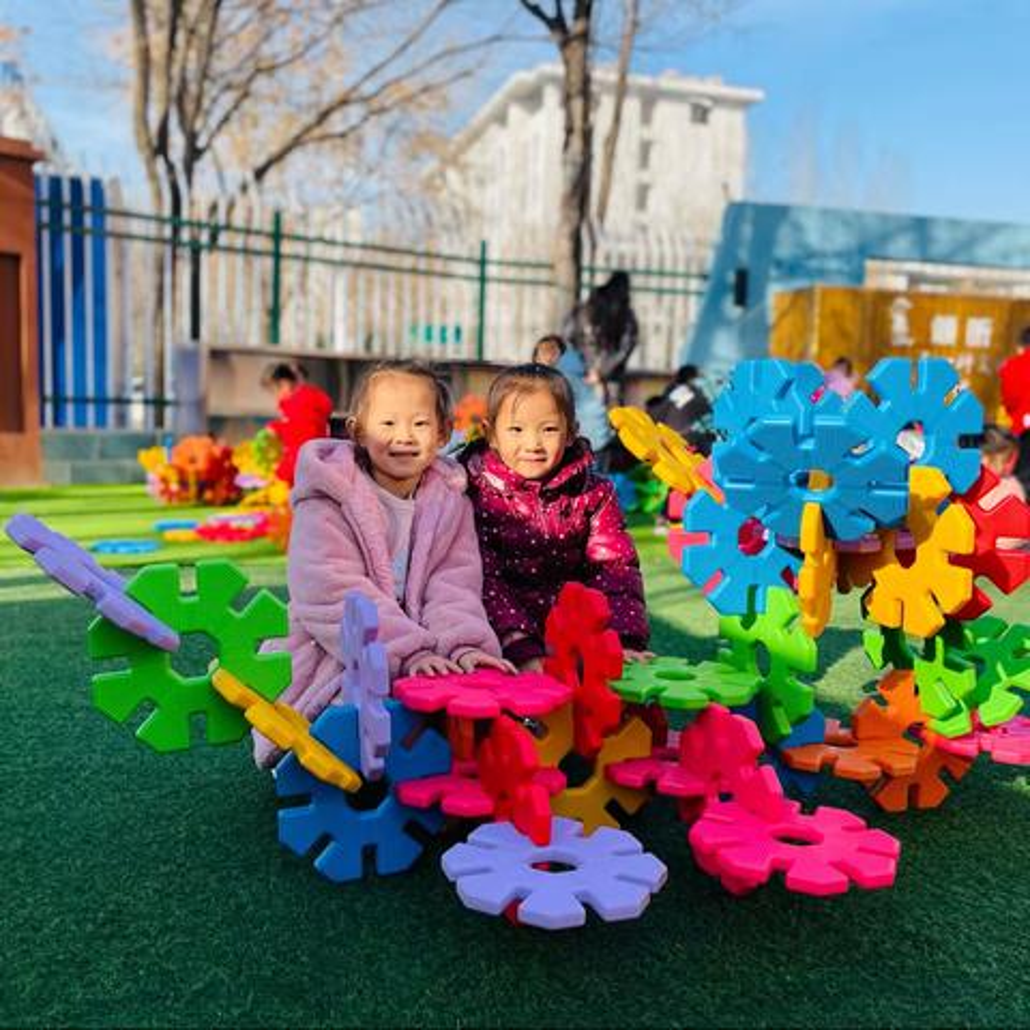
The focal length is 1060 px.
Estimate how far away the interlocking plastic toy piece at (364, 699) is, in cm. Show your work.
Endpoints: (361, 594), (368, 781)
Physical span: about 33.2 cm
Apparent span = sqrt((368 - 361)^2 + (781 - 594)^2) = 187 px
Depth = focal length * physical span / apparent span = 1060 * 33.2 / 187 = 188.2 cm
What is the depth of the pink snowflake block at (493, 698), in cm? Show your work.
Endpoints: (393, 694), (571, 694)
Physical span: about 34.2 cm
Apparent span = 571 - 393 = 178 px
Depth = focal length * physical span / apparent span = 1060 * 34.2 / 178 = 203.7 cm
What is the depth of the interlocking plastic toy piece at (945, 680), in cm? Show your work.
Endpoints: (940, 636), (940, 735)
Physical span: about 24.8 cm
Apparent span = 735 - 636 = 99 px
Depth = focal length * physical span / apparent span = 1060 * 24.8 / 99 = 265.5 cm
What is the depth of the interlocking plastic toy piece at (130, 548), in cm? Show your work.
Endpoints: (93, 547), (159, 547)
Physical span: about 36.9 cm
Apparent span = 159 - 93 = 66 px
Depth = focal length * physical span / apparent span = 1060 * 36.9 / 66 = 592.6 cm
